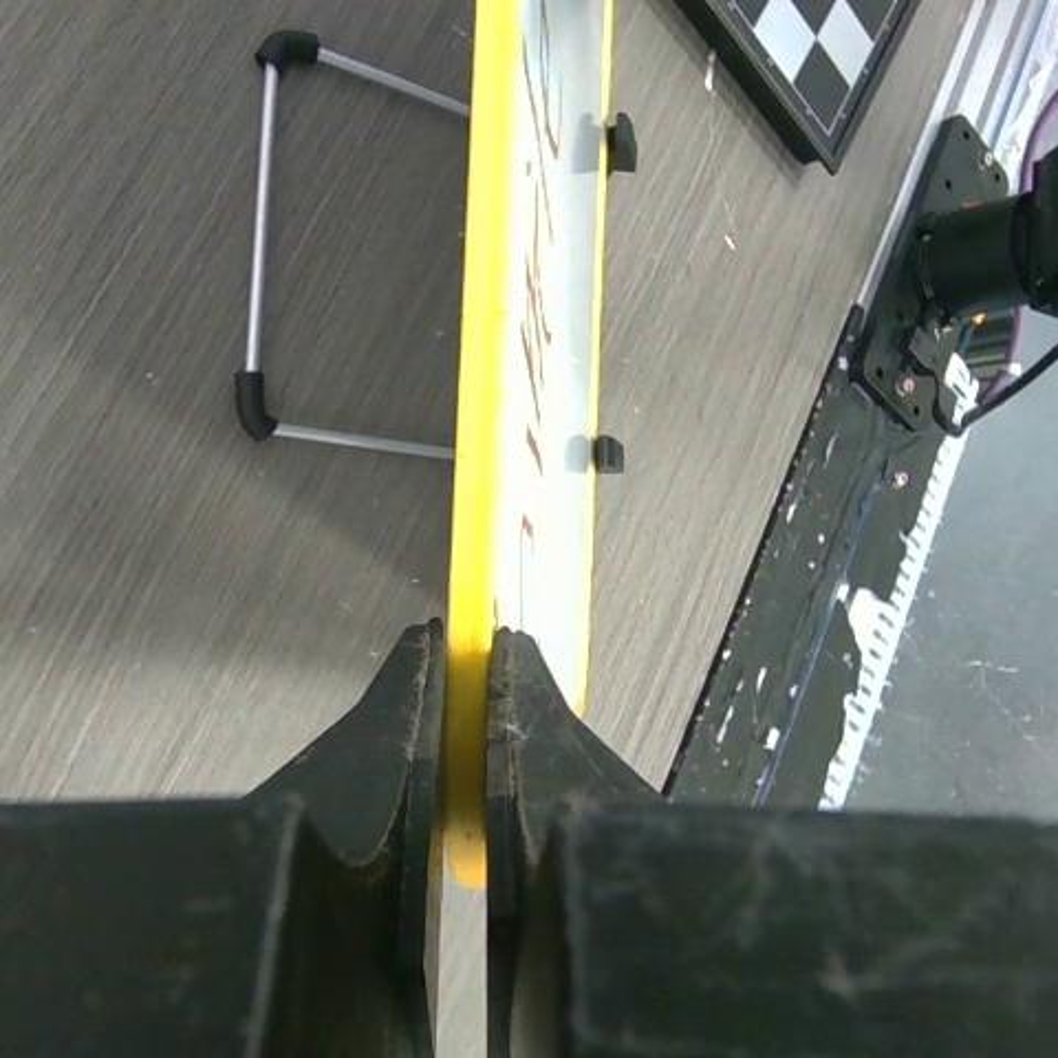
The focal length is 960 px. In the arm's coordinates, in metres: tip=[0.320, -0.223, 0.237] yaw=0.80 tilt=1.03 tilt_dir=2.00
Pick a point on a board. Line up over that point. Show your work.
Board: pixel (499, 413)
Going straight down, the gripper lands at: (151, 612)
Offset right in the image ≈ -0.002 m
Offset up in the image ≈ 0.035 m
Image right, in the arm's axes = (cos(yaw), sin(yaw)) = (cos(0.80), sin(0.80)) = (0.697, 0.717)
Image up, in the arm's axes = (-sin(yaw), cos(yaw)) = (-0.717, 0.697)
Move = offset right × image right + offset up × image up = -0.002 × (0.697, 0.717) + 0.035 × (-0.717, 0.697) = (-0.026, 0.023) m
Target = tip + move = (0.320, -0.223) + (-0.026, 0.023) = (0.294, -0.200) m
Distance to move = √((-0.026)² + 0.023²) = 0.035 m
Lined up before moving (within 0.02 m)? 0.035 ≥ 0.02, so no
